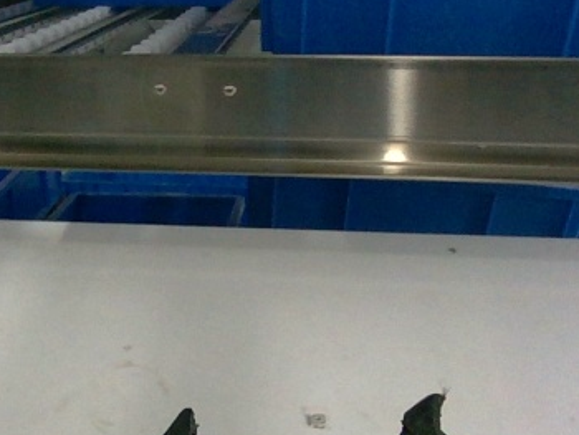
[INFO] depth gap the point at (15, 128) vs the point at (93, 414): 12 centimetres
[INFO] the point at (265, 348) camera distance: 50 centimetres
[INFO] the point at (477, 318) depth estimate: 53 centimetres
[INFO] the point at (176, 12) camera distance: 101 centimetres
